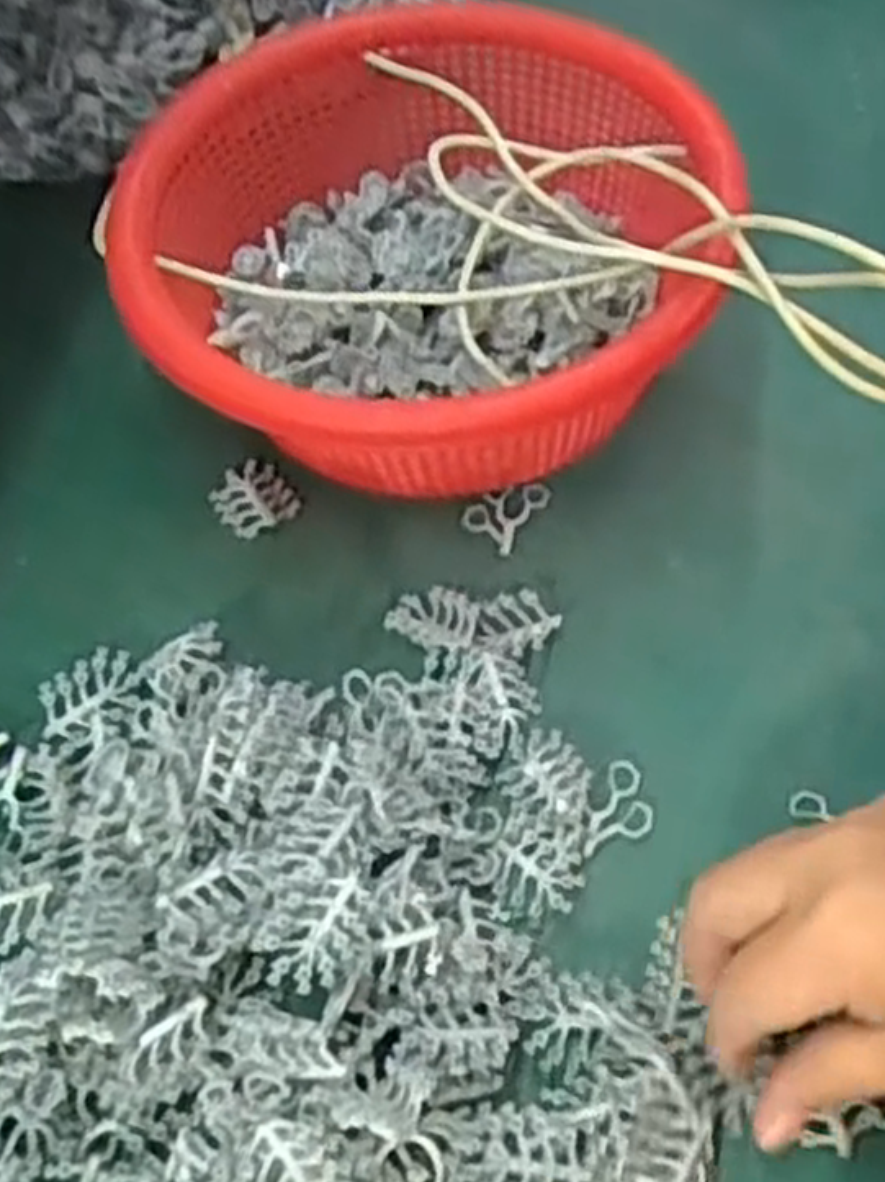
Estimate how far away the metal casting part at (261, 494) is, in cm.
50.1
